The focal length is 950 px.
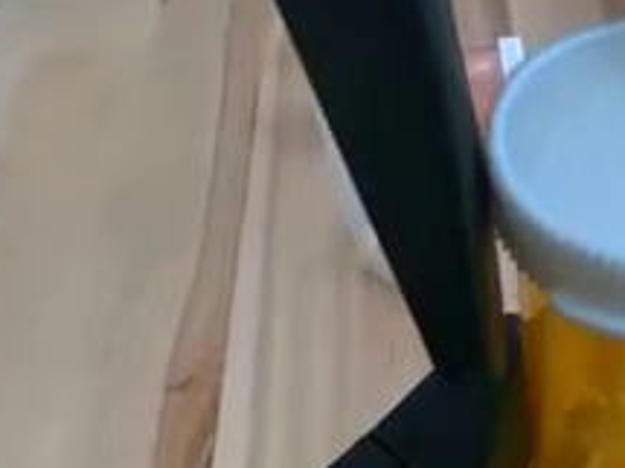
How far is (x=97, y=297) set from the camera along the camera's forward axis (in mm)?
290

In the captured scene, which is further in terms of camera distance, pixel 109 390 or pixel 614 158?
pixel 109 390

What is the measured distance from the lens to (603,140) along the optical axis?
0.070 metres

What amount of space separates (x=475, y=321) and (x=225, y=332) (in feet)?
0.633

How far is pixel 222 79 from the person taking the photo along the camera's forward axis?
1.116 feet

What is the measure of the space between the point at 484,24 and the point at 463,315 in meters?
0.264

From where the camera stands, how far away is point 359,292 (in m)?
0.269

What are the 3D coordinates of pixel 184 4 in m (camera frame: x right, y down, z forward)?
(-0.046, -0.088, 0.374)

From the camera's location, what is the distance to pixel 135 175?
12.58 inches

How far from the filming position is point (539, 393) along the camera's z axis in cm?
8.5

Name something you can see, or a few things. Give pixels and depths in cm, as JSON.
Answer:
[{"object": "orange medicine bottle", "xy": [620, 425], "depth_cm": 8.1}]

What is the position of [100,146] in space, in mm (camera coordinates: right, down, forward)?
(-67, -29, 333)

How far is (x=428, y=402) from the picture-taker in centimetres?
8.2

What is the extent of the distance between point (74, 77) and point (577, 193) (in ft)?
1.025

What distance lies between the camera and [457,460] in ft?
0.232

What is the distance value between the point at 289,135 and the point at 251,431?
0.105 metres
